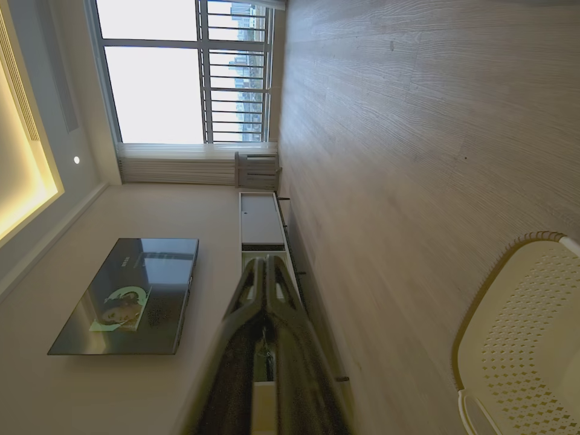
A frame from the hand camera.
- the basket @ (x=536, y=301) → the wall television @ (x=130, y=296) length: 2.2 metres.
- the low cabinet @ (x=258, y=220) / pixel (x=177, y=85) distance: 2.6 metres.
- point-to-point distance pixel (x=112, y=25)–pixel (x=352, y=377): 4.5 metres.
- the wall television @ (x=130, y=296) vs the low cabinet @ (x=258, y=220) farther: The low cabinet.
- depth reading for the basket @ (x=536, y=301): 0.4 metres.
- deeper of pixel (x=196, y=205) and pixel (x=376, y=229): Pixel (x=196, y=205).
